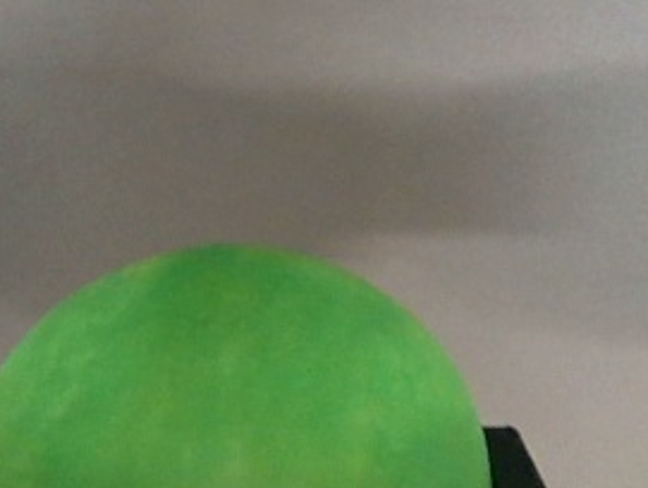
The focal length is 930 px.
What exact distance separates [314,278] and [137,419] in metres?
0.034

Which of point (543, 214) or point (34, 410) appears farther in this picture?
point (543, 214)

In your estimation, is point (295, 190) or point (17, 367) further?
point (295, 190)

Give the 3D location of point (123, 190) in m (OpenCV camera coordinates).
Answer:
(-0.050, -0.014, 0.230)

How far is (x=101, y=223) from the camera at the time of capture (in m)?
0.237

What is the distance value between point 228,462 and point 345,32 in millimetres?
116

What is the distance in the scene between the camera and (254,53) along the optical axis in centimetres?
20.5

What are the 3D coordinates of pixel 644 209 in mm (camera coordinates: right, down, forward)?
(75, -9, 220)

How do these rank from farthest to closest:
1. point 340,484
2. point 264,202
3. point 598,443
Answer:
point 598,443 → point 264,202 → point 340,484

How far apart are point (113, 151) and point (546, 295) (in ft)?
0.372

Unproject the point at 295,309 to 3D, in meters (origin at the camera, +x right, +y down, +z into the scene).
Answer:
(-0.004, 0.009, 0.127)

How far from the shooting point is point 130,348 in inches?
4.74

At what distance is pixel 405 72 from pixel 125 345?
107 millimetres

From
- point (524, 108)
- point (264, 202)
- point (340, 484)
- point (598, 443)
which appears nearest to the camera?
point (340, 484)

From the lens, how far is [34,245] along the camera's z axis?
0.799 ft

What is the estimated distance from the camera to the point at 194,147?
0.726 ft

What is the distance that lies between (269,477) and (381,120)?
11.8 cm

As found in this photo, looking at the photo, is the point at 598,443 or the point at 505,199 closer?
the point at 505,199

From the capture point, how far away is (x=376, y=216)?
0.749ft

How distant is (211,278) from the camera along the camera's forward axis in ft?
0.428

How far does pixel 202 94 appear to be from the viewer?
8.37 inches

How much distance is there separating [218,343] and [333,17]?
0.101m

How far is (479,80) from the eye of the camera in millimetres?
204
